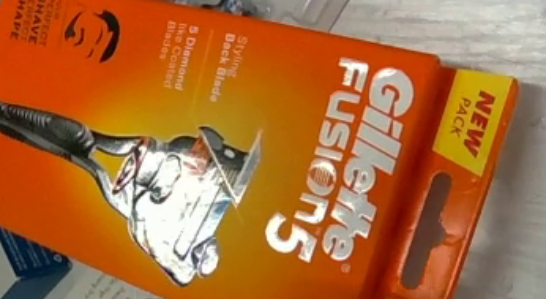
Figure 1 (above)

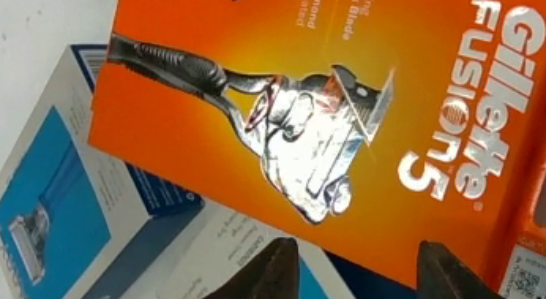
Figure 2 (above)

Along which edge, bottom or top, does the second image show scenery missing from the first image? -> bottom
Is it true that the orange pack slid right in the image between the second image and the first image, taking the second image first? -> no
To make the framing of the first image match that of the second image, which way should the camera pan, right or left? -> left
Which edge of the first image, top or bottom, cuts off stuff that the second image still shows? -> bottom
